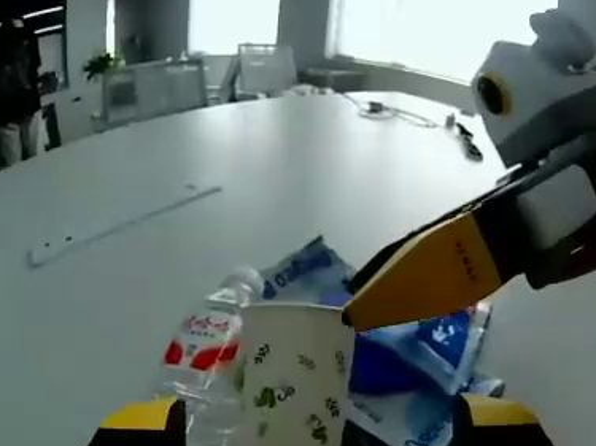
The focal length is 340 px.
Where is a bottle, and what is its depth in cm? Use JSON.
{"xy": [202, 351], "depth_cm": 17.8}
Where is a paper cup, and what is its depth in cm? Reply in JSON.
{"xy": [298, 345], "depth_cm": 15.5}
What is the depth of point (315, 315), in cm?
15.8
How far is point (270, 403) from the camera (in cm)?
15.1
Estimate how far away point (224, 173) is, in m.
0.529
